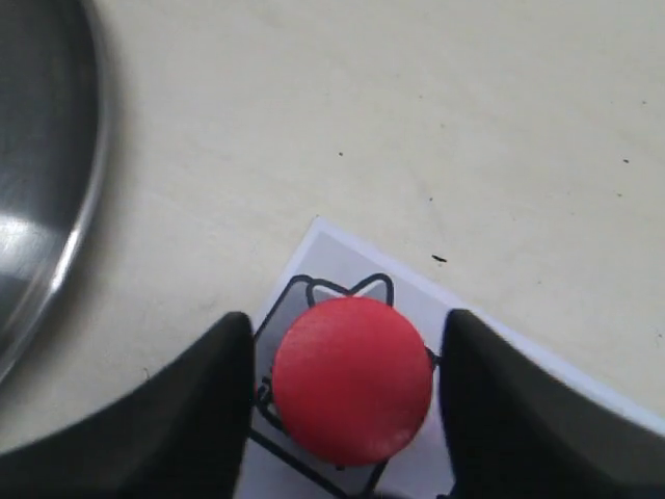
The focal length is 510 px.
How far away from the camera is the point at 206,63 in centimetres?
19.4

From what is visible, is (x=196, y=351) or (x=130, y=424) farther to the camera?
(x=196, y=351)

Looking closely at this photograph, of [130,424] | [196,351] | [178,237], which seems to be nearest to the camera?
[130,424]

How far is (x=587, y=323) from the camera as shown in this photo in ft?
0.55

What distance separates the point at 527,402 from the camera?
76 millimetres

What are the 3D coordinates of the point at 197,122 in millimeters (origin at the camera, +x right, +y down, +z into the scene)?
(-48, -39, 186)

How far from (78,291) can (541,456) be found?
0.15m

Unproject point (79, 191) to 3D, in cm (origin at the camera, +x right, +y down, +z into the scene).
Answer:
(-8.1, -1.2, 16.6)

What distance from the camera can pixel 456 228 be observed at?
0.575ft

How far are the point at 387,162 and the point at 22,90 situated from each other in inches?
5.18

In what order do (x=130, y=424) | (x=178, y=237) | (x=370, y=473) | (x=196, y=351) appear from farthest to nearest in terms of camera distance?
1. (x=178, y=237)
2. (x=370, y=473)
3. (x=196, y=351)
4. (x=130, y=424)

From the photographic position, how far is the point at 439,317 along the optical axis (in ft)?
0.54

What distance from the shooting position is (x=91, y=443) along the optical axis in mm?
61

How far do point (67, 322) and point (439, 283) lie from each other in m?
0.12

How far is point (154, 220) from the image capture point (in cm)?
17.5

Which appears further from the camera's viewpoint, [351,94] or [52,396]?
[351,94]

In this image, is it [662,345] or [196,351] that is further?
[662,345]

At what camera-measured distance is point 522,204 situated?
178mm

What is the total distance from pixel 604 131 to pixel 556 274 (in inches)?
2.30

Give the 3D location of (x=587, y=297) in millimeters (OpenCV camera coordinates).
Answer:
(84, 22, 169)

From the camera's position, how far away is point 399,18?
0.20 metres

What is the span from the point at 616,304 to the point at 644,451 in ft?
0.39

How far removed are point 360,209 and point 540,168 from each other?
66 mm
